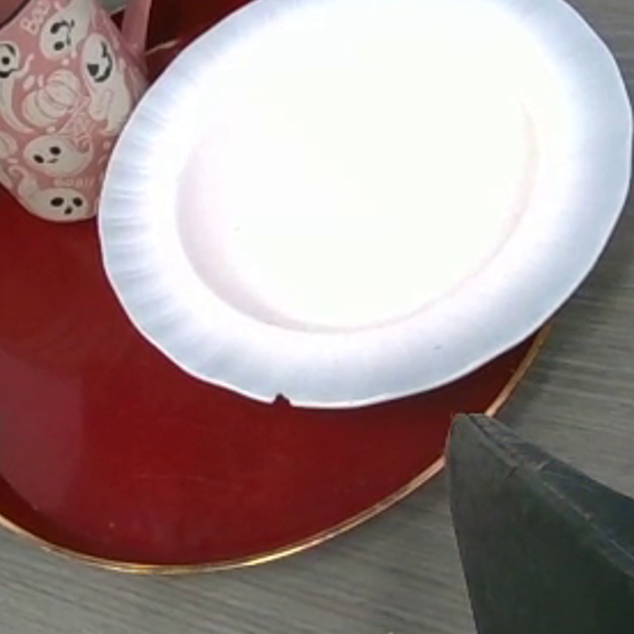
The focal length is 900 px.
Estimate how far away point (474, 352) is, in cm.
29.5
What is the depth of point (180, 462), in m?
0.359
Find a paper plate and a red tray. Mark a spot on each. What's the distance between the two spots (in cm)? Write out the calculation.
Paper plate: pixel (364, 187), depth ≈ 36.9 cm
Red tray: pixel (141, 465), depth ≈ 36.5 cm
Difference across the image ≈ 14.5 cm
Depth difference = 36.9 - 36.5 = 0.4 cm
Total distance = √(difference across the image² + depth difference²) = √(14.5² + 0.4²) = 14.5 cm
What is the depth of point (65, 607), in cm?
35.3
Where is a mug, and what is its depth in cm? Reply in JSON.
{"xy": [53, 79], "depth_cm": 36.1}
